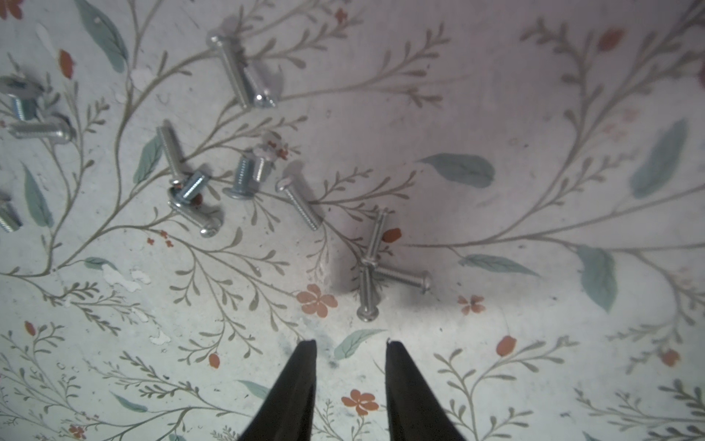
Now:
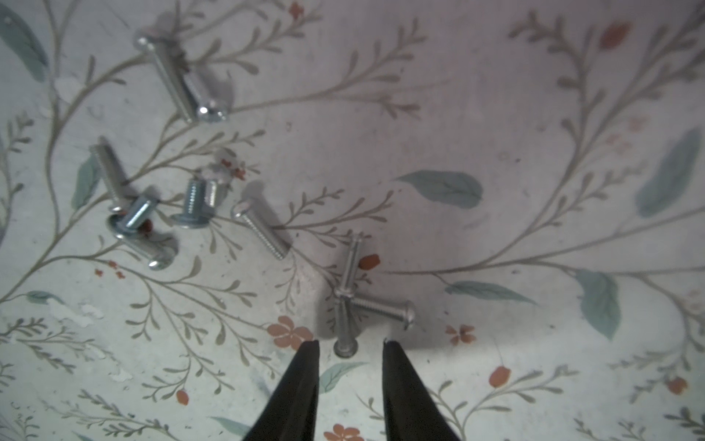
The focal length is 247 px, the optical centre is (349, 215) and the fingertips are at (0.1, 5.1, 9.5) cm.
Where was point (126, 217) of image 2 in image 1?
[183, 190]
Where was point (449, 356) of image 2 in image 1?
[461, 325]
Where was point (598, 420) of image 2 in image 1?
[597, 390]
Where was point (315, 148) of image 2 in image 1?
[349, 132]
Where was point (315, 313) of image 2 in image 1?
[341, 282]
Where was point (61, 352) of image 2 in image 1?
[109, 315]
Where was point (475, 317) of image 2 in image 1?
[485, 288]
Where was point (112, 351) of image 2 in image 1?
[155, 315]
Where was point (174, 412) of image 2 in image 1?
[206, 374]
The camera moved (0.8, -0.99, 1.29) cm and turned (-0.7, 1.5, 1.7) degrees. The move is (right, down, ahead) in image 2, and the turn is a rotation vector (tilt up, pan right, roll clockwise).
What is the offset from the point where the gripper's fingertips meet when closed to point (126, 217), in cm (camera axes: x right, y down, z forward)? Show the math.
Same point in image 1: (183, 190)
Lens distortion: small
Corrected for the turn = (183, 190) rotated by (0.7, -1.5, -1.7) degrees = (173, 192)
Shift in x = 173 - 126 = 47 px
Pixels from centre = 173 - 349 = -176 px
Depth = (focal length * move right - pixels from centre * move ahead) / shift = (247 * 0.8 - (-176) * 1.29) / 47 = (197.6 - (-227.04)) / 47 = 424.64 / 47 = 9.0 cm
Right of the camera = (x - centre x) * depth / focal length = (126 - 349) * 9.0 / 247 = -8.1 cm
Down from the camera = (y - centre y) * depth / focal length = (217 - 215) * 9.0 / 247 = 0.1 cm
Offset = (right, down, depth) - fingertips = (-8.1, 0.1, 9.0) - (0.1, 5.1, 9.5) = (-8.2, -5.0, -0.5) cm
Between the fingers? no
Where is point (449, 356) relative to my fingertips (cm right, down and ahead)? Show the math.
Same point in image 1: (461, 325)
Lens distortion: small
Corrected for the turn = (461, 325) rotated by (0.7, -1.5, -1.7) degrees = (456, 317)
Shift in y = 317 - 356 = -39 px
Pixels from centre = 317 - 215 = 102 px
Depth = (focal length * move down - pixels from centre * move ahead) / shift = (247 * (-0.99) - 102 * 1.29) / (-39) = (-244.53 - 131.58) / (-39) = -376.11 / (-39) = 9.6 cm
Right of the camera: about 4.0 cm
Down from the camera: about 5.1 cm
Offset = (right, down, depth) - fingertips = (4.0, 5.1, 9.6) - (0.1, 5.1, 9.5) = (3.9, 0.0, 0.1) cm
Between the fingers? maybe
